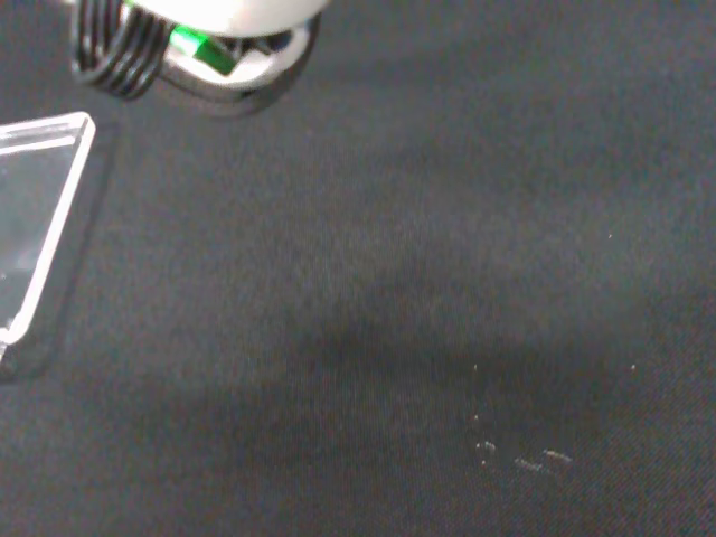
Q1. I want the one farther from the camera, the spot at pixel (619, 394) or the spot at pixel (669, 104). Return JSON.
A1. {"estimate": "spot at pixel (669, 104)"}

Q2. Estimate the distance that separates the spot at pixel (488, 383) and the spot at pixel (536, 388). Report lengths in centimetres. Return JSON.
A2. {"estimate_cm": 1.1}

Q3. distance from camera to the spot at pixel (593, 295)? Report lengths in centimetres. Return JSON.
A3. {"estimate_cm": 17.4}

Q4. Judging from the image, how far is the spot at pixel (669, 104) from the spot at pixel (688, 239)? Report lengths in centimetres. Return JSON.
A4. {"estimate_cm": 5.2}

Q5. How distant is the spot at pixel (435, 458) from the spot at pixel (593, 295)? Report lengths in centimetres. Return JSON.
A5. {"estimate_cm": 5.8}

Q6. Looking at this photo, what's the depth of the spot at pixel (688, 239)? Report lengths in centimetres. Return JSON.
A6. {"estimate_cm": 17.9}

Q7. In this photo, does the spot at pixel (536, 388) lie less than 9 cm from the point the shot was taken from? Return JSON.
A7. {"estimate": false}

